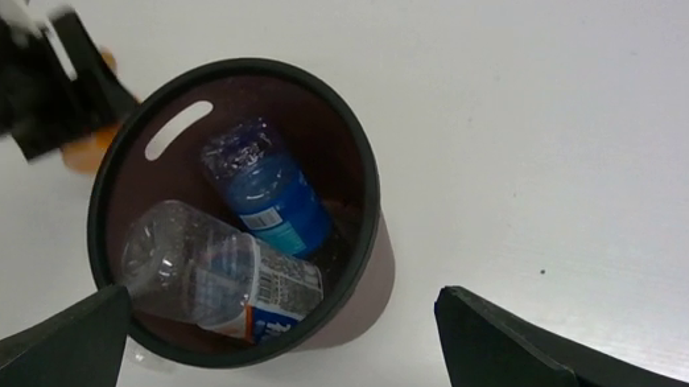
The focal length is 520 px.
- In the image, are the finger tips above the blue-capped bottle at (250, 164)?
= no
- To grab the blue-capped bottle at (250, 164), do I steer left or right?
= left
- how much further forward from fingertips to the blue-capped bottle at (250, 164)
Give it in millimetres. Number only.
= 201
